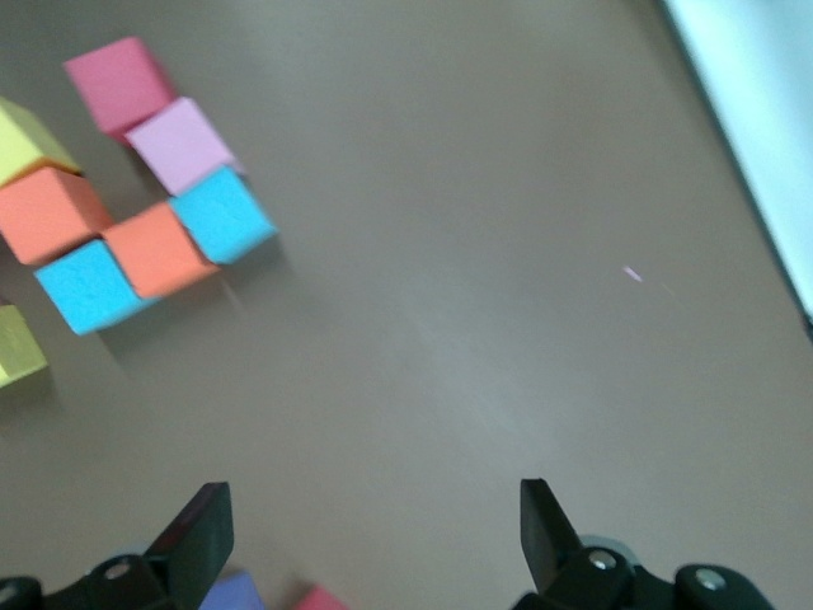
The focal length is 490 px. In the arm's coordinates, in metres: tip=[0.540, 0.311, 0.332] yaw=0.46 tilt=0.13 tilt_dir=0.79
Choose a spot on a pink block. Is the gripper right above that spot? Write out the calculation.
Pink block: at (122, 85)
Going straight down, the gripper lands at: (355, 342)
Error right in the picture: about -0.186 m
Error up in the picture: about 0.225 m
Picture right, in the arm's axes = (cos(yaw), sin(yaw)) = (cos(0.46), sin(0.46)) = (0.896, 0.444)
Picture up, in the arm's axes = (-sin(yaw), cos(yaw)) = (-0.444, 0.896)
Move = error right * picture right + error up * picture up = -0.186 * (0.896, 0.444) + 0.225 * (-0.444, 0.896) = (-0.267, 0.119) m
Target = tip + move = (0.540, 0.311) + (-0.267, 0.119) = (0.273, 0.430) m
Length of the move = sqrt((-0.267)^2 + 0.119^2) = 0.292 m
Lined up (within 0.02 m)? 0.292 >= 0.02, so no
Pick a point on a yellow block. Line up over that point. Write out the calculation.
Yellow block: at (29, 146)
Going straight down, the gripper lands at: (355, 342)
Error right in the picture: about -0.257 m
Error up in the picture: about 0.174 m
Picture right, in the arm's axes = (cos(yaw), sin(yaw)) = (cos(0.46), sin(0.46)) = (0.896, 0.444)
Picture up, in the arm's axes = (-sin(yaw), cos(yaw)) = (-0.444, 0.896)
Move = error right * picture right + error up * picture up = -0.257 * (0.896, 0.444) + 0.174 * (-0.444, 0.896) = (-0.308, 0.042) m
Target = tip + move = (0.540, 0.311) + (-0.308, 0.042) = (0.232, 0.353) m
Length of the move = sqrt((-0.308)^2 + 0.042^2) = 0.311 m
Lined up already (within 0.02 m)? 0.311 >= 0.02, so no
